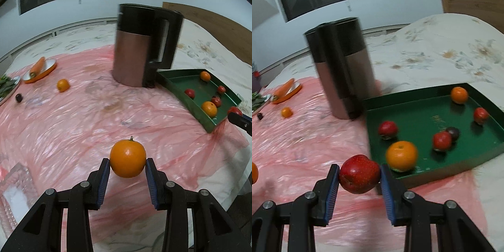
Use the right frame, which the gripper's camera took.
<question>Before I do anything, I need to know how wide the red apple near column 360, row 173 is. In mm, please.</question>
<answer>31mm wide.</answer>
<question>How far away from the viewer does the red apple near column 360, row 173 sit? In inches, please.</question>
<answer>Close to 4.1in.</answer>
